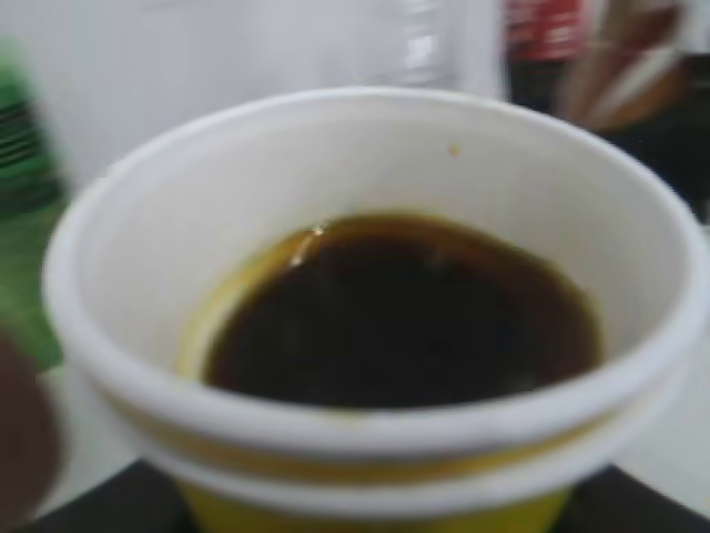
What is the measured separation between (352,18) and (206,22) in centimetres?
9.3

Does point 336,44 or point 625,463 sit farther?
point 336,44

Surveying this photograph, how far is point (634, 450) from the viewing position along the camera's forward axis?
0.229 meters

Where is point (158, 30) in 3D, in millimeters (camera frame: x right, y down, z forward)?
(-105, -116, 293)

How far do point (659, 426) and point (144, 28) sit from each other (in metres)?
0.313

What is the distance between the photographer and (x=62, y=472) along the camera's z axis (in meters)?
0.215

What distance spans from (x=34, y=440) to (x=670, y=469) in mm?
246

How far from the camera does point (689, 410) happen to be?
9.60 inches

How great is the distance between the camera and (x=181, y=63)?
1.000 ft

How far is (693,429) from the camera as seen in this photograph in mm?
236

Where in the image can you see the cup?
(377, 455)

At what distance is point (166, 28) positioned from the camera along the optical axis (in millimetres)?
295

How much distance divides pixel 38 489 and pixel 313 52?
0.268m

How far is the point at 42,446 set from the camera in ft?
0.675

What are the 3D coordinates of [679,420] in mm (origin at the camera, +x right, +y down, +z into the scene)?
(141, 75, 240)

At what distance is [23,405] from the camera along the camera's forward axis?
0.199 m
